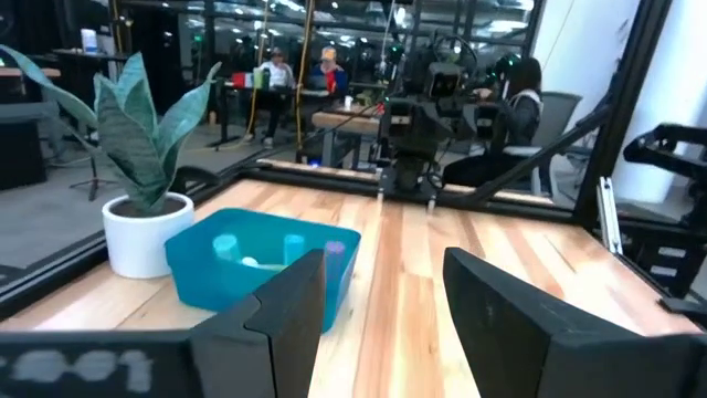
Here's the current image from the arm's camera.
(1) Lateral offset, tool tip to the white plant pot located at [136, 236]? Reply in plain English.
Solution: About 0.248 meters to the left, I think.
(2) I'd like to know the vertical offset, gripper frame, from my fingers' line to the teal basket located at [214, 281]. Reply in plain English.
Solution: About 0.137 meters down.
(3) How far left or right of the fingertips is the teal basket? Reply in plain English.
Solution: Just about 0.150 meters to the left.
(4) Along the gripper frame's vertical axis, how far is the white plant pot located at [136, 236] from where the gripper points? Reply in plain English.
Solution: Move the gripper 0.109 meters down.
